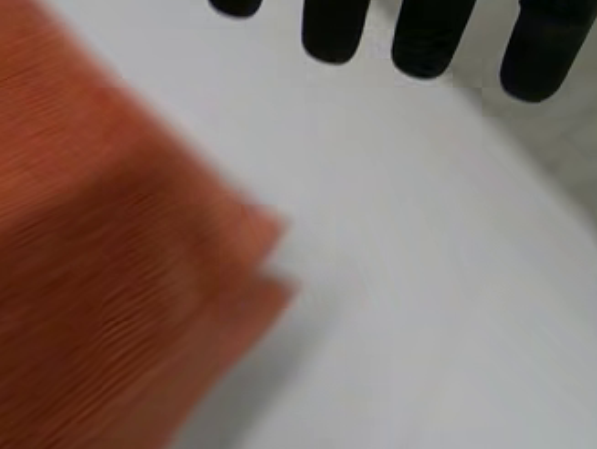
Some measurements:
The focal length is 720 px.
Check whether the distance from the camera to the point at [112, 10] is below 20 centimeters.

no

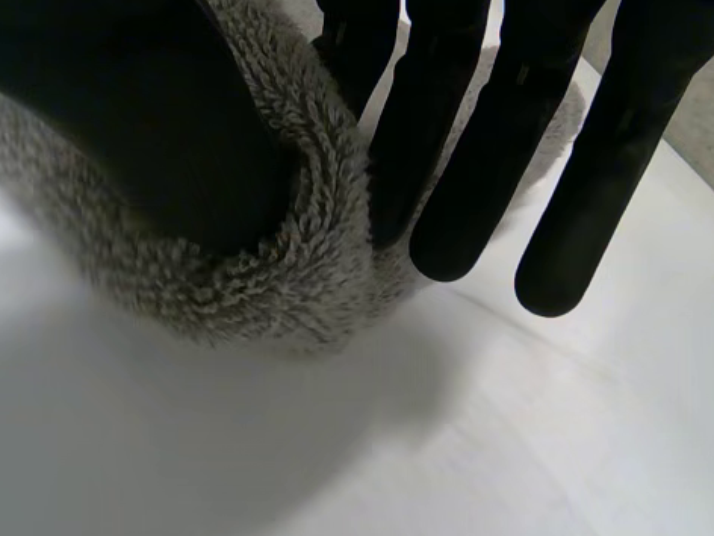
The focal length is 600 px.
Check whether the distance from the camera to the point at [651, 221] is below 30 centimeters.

no

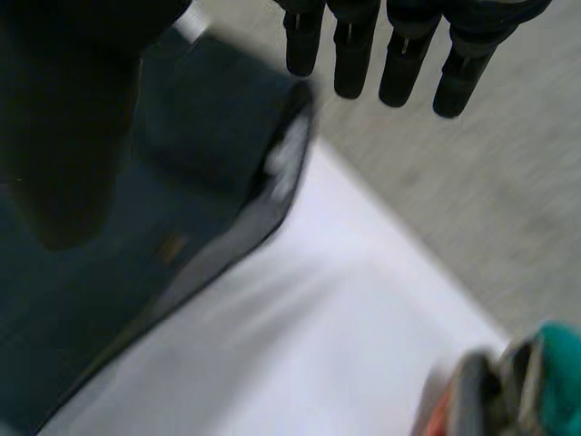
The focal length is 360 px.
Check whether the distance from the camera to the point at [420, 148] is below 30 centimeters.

no

